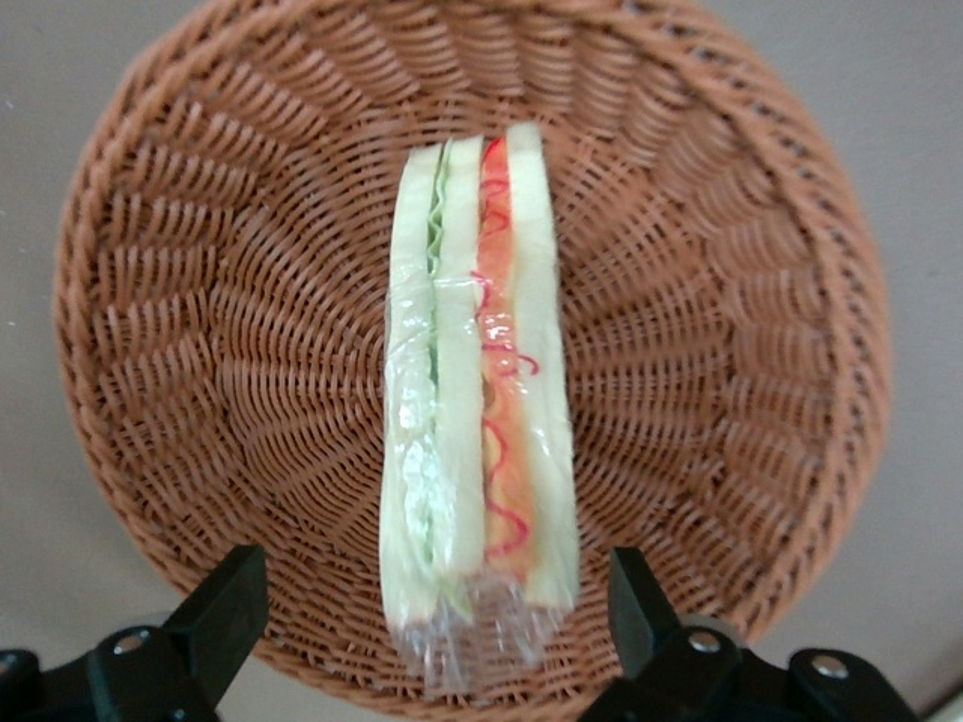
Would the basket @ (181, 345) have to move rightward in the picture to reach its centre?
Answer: Yes
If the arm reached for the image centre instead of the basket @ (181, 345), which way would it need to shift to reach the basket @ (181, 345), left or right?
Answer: Left
